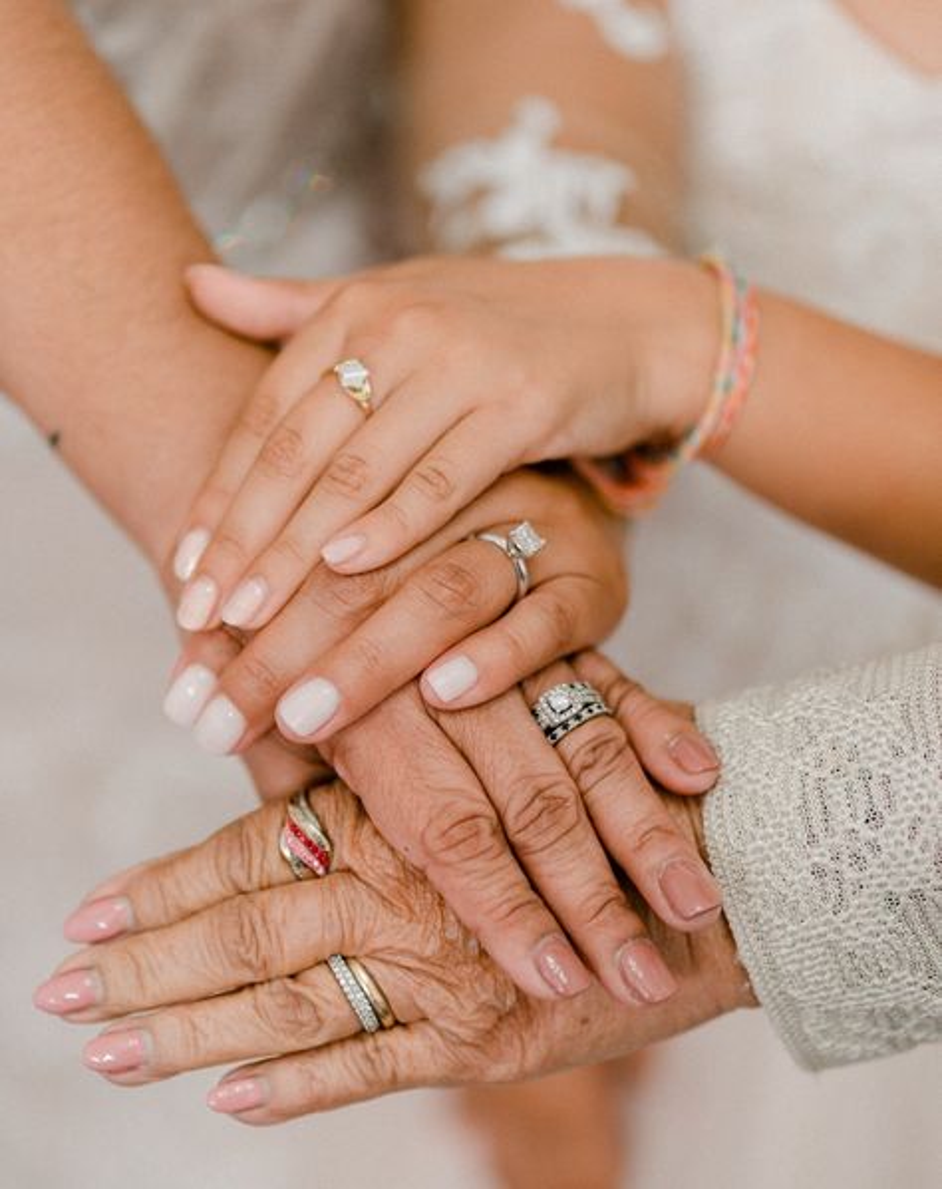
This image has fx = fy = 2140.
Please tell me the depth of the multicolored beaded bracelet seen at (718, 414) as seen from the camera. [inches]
22.7in

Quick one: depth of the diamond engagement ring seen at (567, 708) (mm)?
520mm

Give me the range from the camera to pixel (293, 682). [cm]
51.0cm

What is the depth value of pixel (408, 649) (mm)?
505mm

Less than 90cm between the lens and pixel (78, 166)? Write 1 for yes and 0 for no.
1

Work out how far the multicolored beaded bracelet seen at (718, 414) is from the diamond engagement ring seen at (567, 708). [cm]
10.5cm

